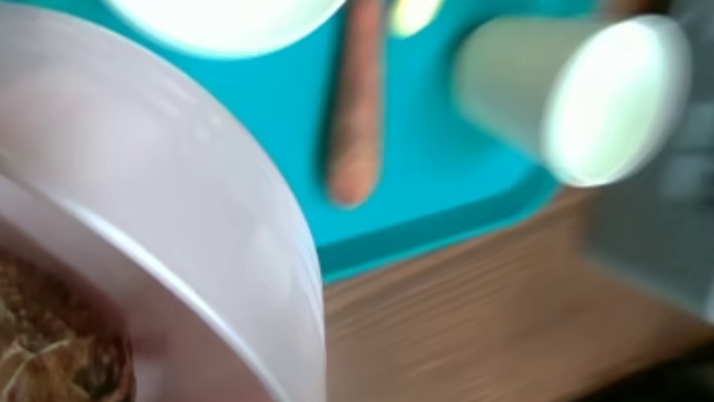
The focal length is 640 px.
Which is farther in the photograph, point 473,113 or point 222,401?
point 473,113

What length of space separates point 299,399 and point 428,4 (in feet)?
0.894

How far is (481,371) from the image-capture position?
46.7 cm

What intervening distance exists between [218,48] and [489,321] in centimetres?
29.3

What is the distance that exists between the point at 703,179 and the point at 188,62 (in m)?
0.301

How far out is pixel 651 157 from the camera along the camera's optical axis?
0.411 meters

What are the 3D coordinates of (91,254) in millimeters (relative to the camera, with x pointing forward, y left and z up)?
(129, 54, -11)

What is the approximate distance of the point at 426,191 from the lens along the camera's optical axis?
1.221ft

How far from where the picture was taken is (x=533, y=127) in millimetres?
295

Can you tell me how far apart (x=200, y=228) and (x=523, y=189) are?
351 mm

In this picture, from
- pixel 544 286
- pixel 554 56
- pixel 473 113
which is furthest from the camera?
pixel 544 286

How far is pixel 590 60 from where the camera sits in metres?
0.284

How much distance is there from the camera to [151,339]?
0.428 ft

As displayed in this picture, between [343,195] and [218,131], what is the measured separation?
21.8 cm

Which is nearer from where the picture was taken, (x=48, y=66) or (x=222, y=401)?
(x=48, y=66)

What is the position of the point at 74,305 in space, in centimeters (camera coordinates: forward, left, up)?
(12.5, 5.7, -2.1)

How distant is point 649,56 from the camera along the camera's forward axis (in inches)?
11.87

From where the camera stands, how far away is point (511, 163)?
1.309 ft

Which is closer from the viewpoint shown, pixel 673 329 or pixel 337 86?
pixel 337 86

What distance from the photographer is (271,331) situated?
0.076 meters

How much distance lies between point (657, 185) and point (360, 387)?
0.226 meters

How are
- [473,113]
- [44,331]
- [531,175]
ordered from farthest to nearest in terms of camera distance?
1. [531,175]
2. [473,113]
3. [44,331]

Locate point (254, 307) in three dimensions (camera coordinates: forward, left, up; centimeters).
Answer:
(7.5, 1.2, -1.3)
